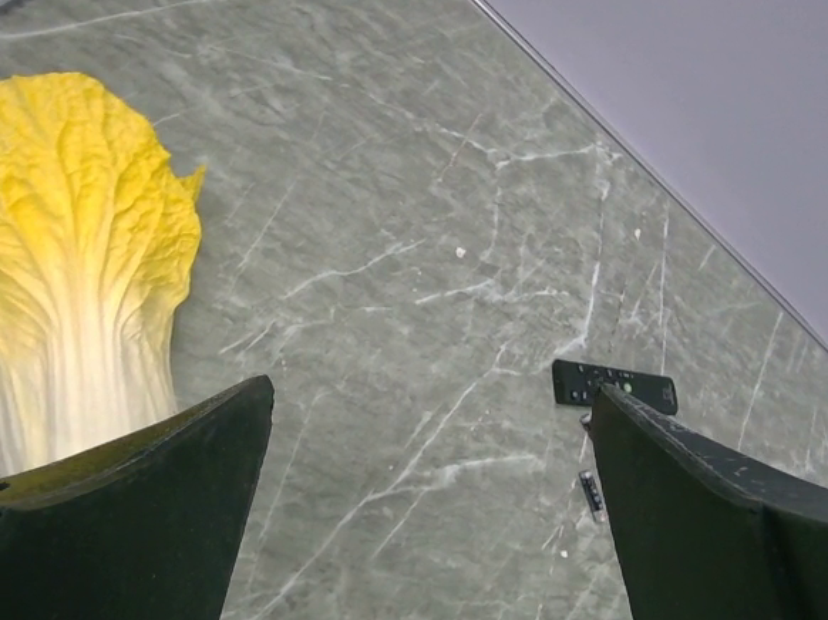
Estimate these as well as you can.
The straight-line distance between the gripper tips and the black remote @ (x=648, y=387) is 43.0 centimeters.
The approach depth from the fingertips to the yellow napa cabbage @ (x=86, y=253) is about 9.3 centimeters.
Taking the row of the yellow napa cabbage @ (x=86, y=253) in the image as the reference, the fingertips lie below it.
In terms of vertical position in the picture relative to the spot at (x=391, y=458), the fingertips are further up.
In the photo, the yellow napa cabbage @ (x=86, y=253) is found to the left of the gripper.
